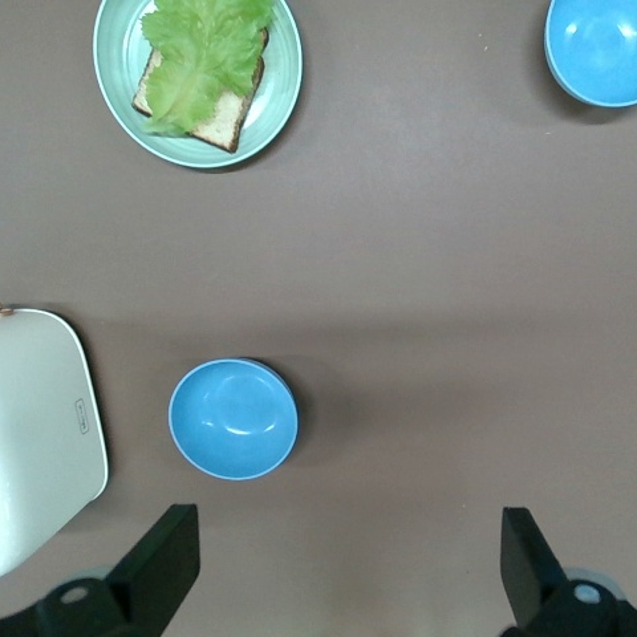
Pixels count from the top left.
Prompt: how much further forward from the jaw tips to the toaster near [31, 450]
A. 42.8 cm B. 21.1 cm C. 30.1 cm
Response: C

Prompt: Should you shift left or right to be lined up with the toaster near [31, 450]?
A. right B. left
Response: B

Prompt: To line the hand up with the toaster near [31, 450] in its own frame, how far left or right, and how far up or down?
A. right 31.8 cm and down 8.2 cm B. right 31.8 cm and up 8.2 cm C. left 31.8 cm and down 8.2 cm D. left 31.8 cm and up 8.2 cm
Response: C

